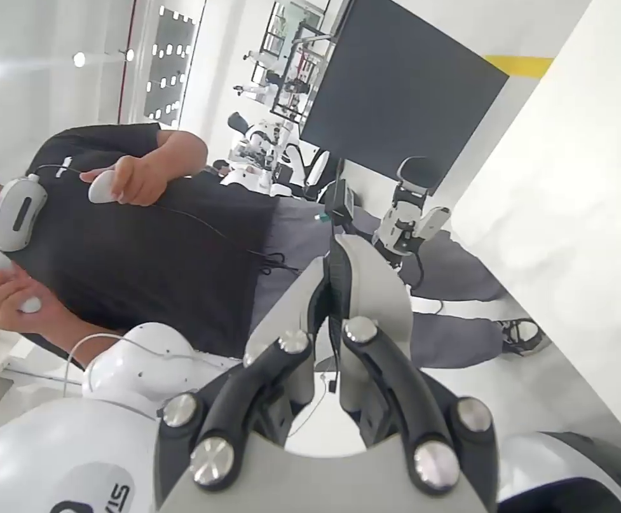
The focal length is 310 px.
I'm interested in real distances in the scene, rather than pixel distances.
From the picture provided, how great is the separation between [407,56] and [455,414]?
1.734 metres

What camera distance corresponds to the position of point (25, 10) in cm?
297.2

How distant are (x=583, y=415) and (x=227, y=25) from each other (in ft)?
20.717

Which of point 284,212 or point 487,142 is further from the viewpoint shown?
point 487,142

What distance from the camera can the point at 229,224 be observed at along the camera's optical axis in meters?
0.690

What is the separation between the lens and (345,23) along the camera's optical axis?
4.420 feet

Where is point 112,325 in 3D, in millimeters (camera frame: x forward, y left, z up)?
(601, 389, -137)

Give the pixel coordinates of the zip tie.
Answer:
(333, 386)

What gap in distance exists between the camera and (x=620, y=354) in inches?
12.15

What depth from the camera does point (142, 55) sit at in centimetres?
479.5

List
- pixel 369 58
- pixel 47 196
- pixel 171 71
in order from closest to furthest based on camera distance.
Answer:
pixel 47 196 < pixel 369 58 < pixel 171 71

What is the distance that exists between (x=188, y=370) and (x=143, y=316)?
0.215 m

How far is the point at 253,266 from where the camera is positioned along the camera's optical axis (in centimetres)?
68.8

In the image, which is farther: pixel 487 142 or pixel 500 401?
pixel 487 142

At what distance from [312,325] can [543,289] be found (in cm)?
45.4

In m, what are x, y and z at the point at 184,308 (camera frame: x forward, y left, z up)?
(0.631, 0.253, -0.107)

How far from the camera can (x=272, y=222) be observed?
73.5 centimetres

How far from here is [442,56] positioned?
56.43 inches
